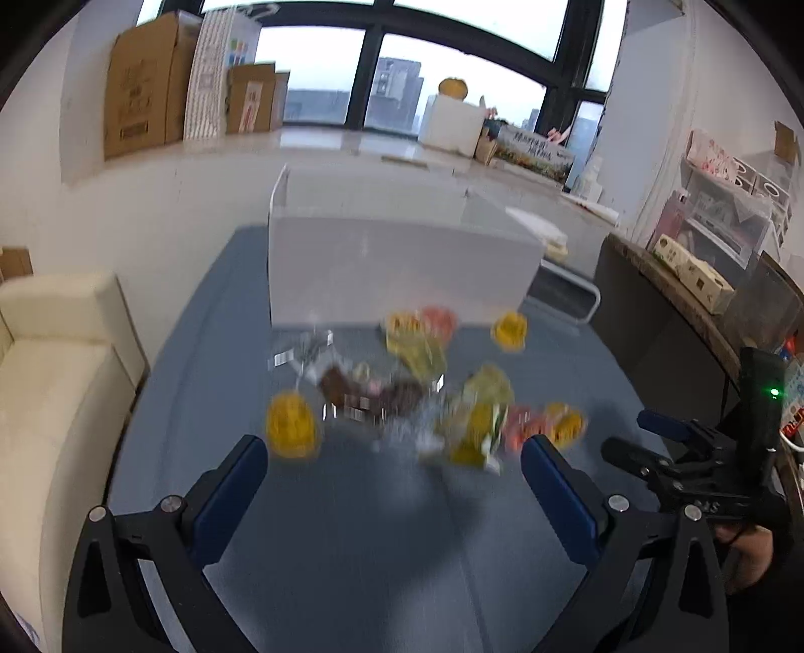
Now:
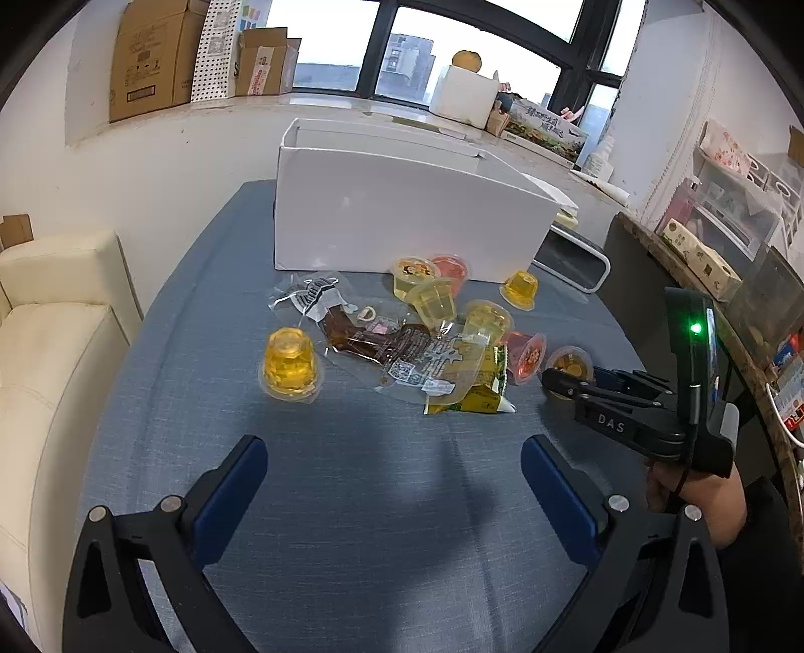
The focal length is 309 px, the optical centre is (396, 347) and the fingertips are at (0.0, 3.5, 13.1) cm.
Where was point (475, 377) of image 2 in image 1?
[465, 433]
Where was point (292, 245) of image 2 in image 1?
[287, 301]
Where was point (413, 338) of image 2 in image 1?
[405, 395]
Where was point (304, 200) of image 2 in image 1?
[296, 263]
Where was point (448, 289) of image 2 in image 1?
[439, 342]
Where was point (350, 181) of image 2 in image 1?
[339, 244]
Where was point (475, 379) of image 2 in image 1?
[465, 435]
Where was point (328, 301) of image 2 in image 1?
[325, 361]
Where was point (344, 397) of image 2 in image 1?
[343, 455]
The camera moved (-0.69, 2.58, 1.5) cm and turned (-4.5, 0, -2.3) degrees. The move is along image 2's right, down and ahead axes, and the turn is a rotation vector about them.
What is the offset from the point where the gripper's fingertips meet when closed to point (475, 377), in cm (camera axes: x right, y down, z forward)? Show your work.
Match in image 1: (465, 433)
Lens distortion: too large to triangulate
Depth by eye ≈ 20.7 cm
Right of the camera = (x - centre x) · depth / focal length = (475 - 396) · 20.7 / 309 = 5.3 cm
Down from the camera = (y - centre y) · depth / focal length = (377 - 347) · 20.7 / 309 = 2.0 cm
From the fingertips = (right, down, depth) - fingertips = (5.3, 2.0, 20.7) - (0.0, 3.5, 13.1) = (5.3, -1.5, 7.6) cm
Would the fingertips close on that exact spot? no
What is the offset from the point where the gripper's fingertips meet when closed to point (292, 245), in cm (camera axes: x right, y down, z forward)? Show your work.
Match in image 1: (287, 301)
Lens distortion: too large to triangulate
Depth by eye ≈ 25.5 cm
Right of the camera ≈ -9.4 cm
Down from the camera ≈ -9.2 cm
From the fingertips = (right, down, depth) - fingertips = (-9.4, -9.2, 25.5) - (0.0, 3.5, 13.1) = (-9.4, -12.7, 12.4) cm
Would the fingertips close on that exact spot? no
